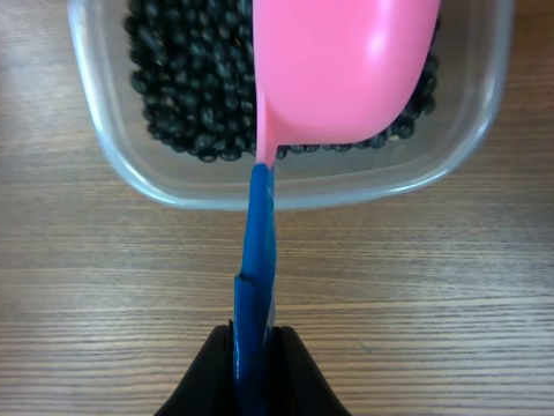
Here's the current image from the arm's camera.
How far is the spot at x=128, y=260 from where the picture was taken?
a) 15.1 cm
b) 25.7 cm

b) 25.7 cm

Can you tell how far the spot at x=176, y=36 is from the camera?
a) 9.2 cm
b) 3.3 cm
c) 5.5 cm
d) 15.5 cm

d) 15.5 cm

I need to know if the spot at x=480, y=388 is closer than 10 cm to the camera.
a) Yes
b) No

b) No

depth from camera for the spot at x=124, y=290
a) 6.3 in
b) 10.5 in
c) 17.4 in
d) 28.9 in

b) 10.5 in

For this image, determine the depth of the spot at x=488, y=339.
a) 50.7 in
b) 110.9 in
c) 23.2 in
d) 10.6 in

d) 10.6 in

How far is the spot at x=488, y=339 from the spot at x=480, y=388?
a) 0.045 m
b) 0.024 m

a) 0.045 m

